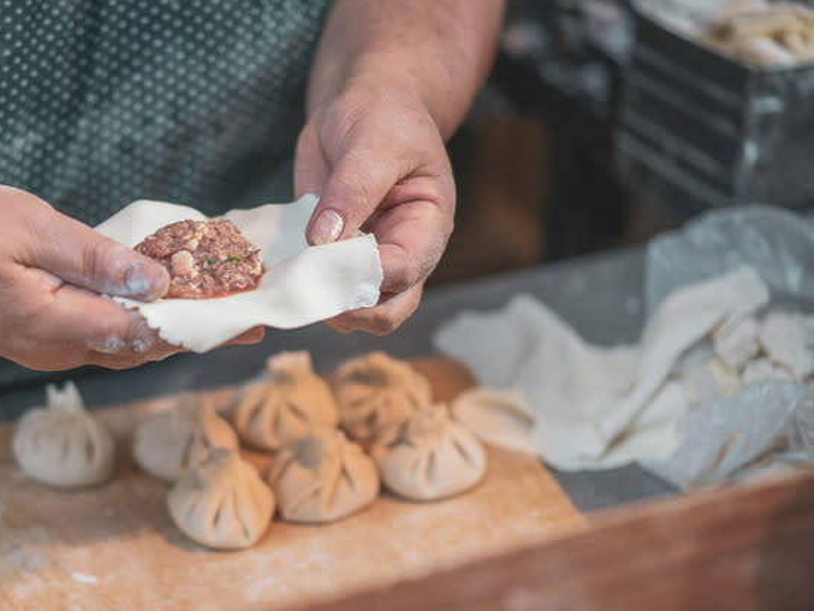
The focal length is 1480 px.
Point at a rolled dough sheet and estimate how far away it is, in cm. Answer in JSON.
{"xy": [279, 286], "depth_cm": 66.2}
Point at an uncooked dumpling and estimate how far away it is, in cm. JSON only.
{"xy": [429, 456], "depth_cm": 77.1}
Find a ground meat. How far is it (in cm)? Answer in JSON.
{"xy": [205, 258], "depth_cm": 67.5}
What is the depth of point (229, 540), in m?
0.736
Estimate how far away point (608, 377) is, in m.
0.861
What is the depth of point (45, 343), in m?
0.637
